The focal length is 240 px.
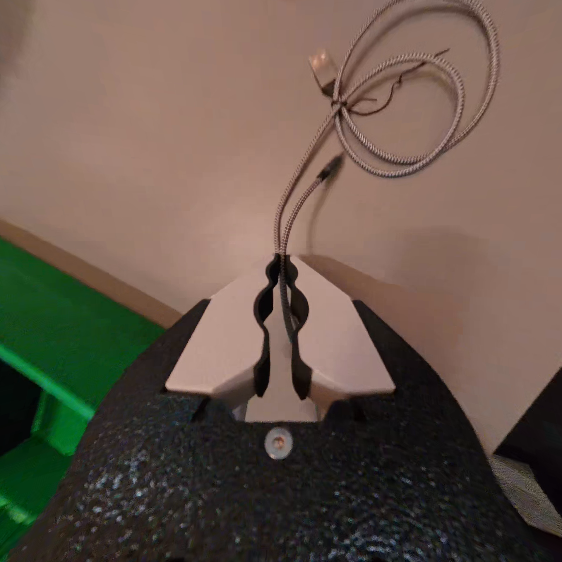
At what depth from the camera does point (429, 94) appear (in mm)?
158

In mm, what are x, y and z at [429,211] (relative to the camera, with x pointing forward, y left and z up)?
(167, -105, 49)

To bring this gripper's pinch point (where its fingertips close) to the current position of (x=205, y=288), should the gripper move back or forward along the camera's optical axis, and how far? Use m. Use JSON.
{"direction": "forward", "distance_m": 0.053}

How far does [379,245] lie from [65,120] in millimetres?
292

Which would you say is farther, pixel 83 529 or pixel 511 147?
pixel 511 147

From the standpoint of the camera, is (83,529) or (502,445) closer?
(83,529)

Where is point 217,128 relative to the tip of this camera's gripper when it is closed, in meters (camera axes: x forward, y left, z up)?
(0.035, 0.050, 0.106)

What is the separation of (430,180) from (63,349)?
254 mm

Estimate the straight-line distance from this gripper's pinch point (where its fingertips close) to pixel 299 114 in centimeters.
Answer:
11.2

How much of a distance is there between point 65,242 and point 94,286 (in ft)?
0.164

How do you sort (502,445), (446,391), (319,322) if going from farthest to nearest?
(502,445) → (319,322) → (446,391)

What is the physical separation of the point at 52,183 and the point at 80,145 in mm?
47

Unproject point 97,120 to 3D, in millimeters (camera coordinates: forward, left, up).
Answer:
(205, 159, 139)

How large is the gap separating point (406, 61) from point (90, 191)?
0.270m

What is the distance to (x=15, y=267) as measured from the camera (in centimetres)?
19.5

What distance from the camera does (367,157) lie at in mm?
171

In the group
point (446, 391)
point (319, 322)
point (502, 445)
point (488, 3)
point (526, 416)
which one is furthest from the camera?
point (502, 445)

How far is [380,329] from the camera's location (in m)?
0.083

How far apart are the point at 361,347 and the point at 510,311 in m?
0.160

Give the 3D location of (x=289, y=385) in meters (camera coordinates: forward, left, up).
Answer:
(0.201, -0.007, -0.090)

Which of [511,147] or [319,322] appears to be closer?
[319,322]

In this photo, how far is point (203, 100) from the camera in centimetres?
18.6

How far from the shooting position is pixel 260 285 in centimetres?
10.6

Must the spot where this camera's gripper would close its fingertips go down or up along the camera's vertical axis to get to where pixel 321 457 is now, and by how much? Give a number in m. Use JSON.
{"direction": "down", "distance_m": 0.050}

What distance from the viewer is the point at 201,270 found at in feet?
0.670

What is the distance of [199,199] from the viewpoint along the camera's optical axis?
197 millimetres

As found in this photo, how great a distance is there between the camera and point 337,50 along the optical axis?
0.542 feet
